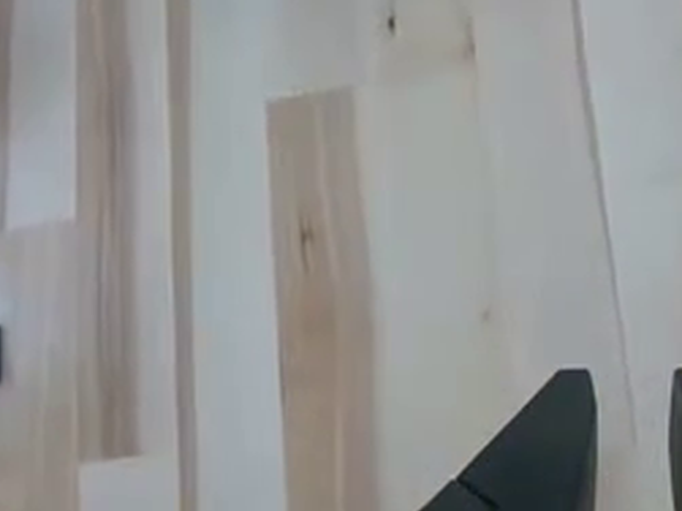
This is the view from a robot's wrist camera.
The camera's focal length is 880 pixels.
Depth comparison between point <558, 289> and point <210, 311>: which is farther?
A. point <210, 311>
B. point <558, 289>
A. point <210, 311>
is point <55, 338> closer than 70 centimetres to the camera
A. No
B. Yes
B. Yes
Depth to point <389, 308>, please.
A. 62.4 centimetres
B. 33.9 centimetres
B. 33.9 centimetres
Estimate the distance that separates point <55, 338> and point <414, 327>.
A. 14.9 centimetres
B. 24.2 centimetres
A. 14.9 centimetres
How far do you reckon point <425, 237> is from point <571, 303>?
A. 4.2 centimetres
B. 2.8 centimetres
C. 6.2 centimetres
C. 6.2 centimetres
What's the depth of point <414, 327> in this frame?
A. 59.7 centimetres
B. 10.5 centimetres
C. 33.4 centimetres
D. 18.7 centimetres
C. 33.4 centimetres
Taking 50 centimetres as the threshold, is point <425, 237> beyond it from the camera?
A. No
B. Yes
A. No
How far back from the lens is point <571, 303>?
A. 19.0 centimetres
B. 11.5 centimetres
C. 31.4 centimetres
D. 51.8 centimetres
C. 31.4 centimetres
